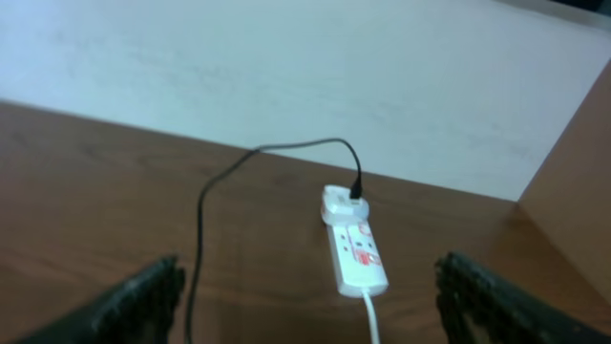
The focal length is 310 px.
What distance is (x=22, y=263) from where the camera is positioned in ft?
1.11

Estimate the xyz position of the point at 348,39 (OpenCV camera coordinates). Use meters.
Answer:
(0.082, -0.230, 0.544)

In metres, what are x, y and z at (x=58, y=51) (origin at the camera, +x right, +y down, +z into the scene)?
(-0.436, -0.213, 0.548)

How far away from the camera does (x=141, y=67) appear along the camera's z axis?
56.3cm

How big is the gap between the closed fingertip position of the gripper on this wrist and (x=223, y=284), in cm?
31.0

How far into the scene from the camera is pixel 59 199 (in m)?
0.43

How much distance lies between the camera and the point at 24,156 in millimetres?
486

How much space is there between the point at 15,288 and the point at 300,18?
1.715ft

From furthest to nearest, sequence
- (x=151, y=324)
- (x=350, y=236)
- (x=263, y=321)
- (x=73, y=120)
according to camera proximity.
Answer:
1. (x=73, y=120)
2. (x=350, y=236)
3. (x=263, y=321)
4. (x=151, y=324)

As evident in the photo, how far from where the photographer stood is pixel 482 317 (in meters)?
0.07

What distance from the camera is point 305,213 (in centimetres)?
51.8

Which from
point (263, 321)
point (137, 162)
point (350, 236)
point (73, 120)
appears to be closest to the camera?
point (263, 321)

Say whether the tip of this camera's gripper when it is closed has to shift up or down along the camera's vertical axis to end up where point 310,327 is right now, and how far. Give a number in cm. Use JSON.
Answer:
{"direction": "down", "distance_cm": 14.2}

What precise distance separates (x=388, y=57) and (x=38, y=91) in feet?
2.16

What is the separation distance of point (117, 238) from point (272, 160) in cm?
32.1

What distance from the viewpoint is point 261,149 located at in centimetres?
65.0

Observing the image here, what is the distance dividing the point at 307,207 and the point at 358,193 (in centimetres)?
10.2

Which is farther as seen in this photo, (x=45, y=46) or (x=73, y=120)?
(x=73, y=120)

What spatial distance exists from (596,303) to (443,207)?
0.26 meters

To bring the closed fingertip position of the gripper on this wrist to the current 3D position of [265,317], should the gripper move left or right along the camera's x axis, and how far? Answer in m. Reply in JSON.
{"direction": "left", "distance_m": 0.041}

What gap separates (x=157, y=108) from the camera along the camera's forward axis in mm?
601

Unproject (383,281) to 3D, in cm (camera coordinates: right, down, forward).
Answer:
(10.3, 14.2, 39.6)

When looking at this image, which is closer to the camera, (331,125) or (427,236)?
(427,236)

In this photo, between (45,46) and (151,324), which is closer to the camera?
(151,324)

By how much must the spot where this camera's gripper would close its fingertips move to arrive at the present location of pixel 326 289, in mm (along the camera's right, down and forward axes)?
(32, 117, 302)

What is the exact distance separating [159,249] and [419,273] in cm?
36.4

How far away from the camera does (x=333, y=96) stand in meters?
0.59
